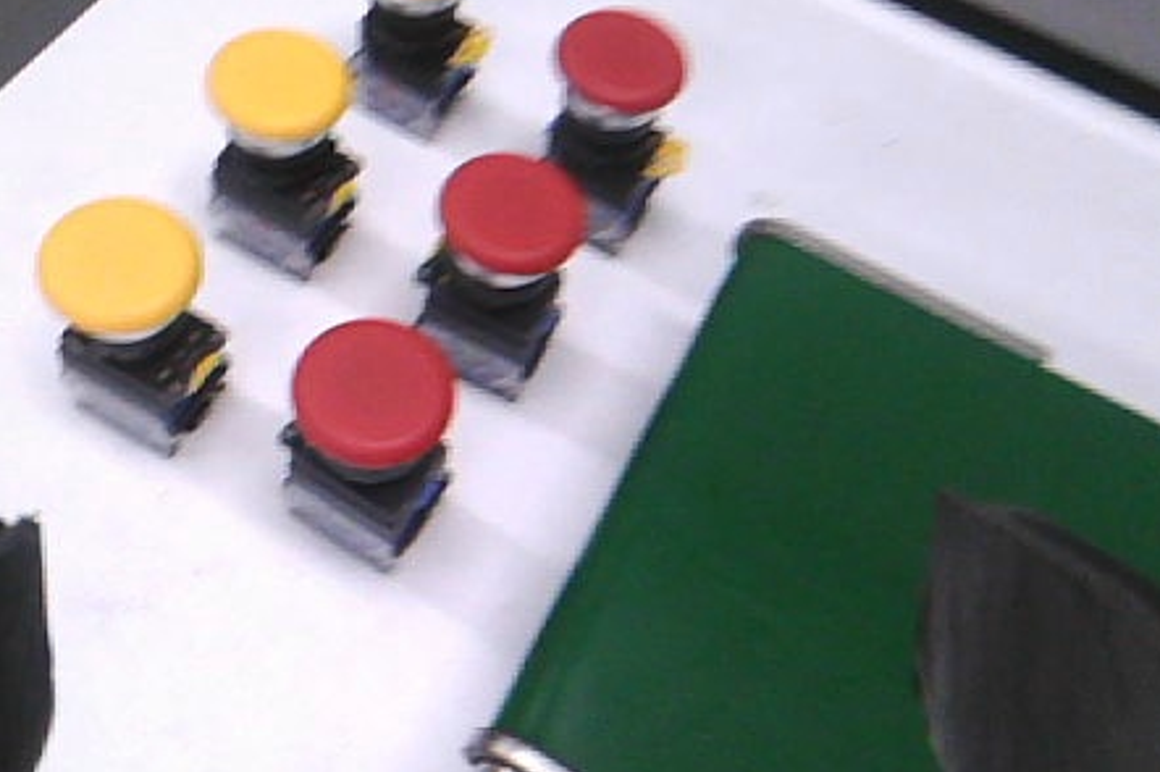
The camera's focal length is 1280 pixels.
Would a 0.8 inches slot accommodate the yellow button at (x=124, y=258) widthwise? (Y/N)
N
distance from camera to the yellow button at (x=124, y=258), in inches? Tell me briefly.
12.1 inches.
